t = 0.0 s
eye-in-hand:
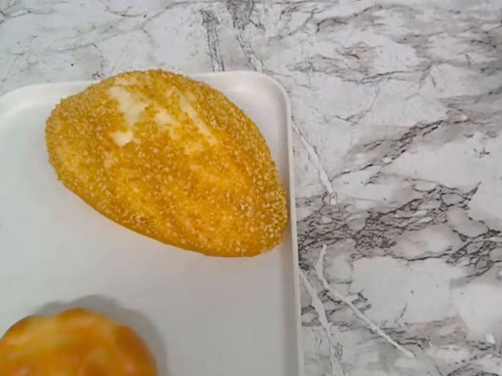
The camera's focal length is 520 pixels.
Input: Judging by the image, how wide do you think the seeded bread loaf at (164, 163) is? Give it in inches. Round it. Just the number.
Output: 3
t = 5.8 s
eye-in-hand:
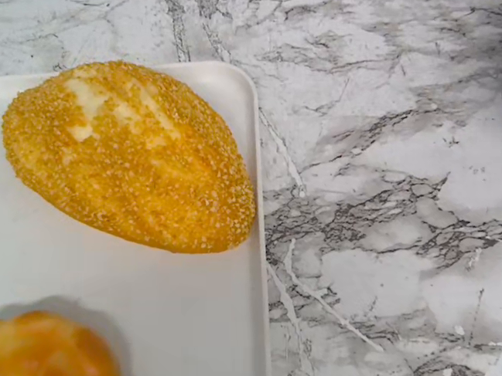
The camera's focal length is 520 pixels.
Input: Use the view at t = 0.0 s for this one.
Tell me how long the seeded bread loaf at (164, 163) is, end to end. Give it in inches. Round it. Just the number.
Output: 6
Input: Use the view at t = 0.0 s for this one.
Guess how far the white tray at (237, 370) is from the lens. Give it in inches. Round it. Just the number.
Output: 11
